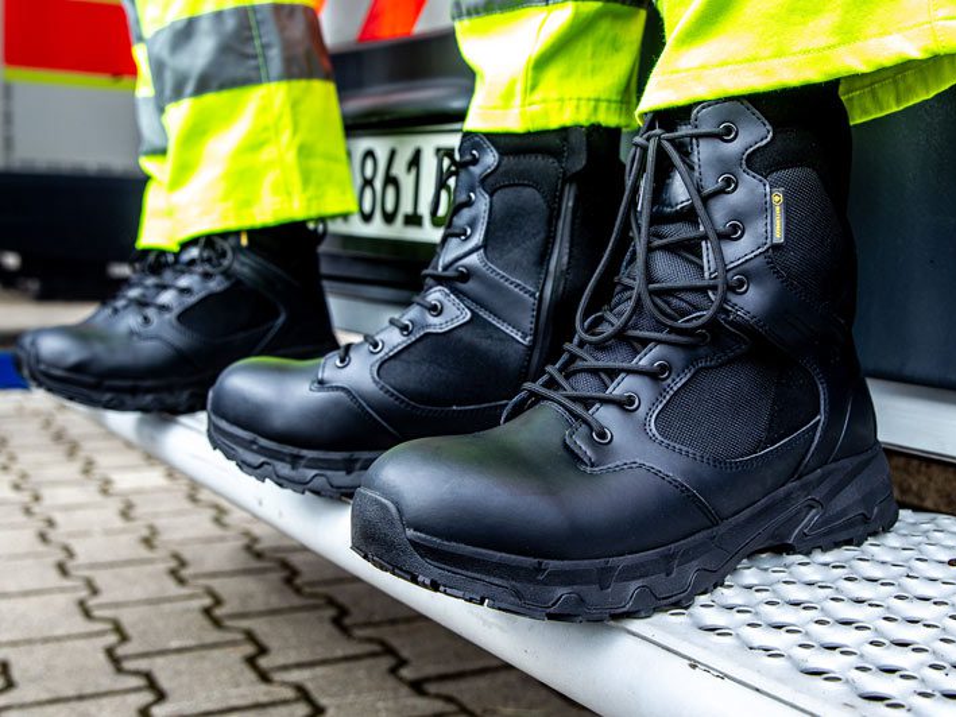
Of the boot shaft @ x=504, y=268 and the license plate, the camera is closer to the boot shaft.
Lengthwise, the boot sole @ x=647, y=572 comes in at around 0.293 m.
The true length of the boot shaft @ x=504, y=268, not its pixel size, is 0.225 m.
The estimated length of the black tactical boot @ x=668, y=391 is 0.344 m.
